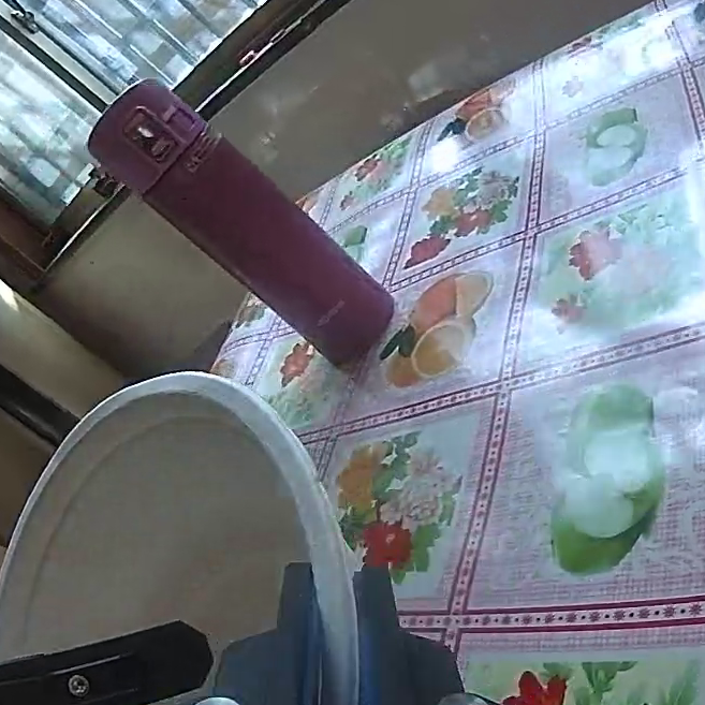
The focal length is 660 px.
Operator: I'm trying to figure out if the white bowl seen at (177, 504) or the purple flask is closer to the camera. Which? Use a full sentence.
Robot: Of the white bowl seen at (177, 504) and the purple flask, the shallower in depth is the white bowl.
Operator: From this photo, how wide is the purple flask? No need to be exact. Tell me briefly.
Robot: The true width of the purple flask is 2 inches.
Operator: Estimate the distance that separates the white bowl seen at (177, 504) and the purple flask seen at (152, 141). No need to be exact. Use a full sentence.
Robot: Taking depth into account, the white bowl seen at (177, 504) and the purple flask seen at (152, 141) are 10 inches apart.
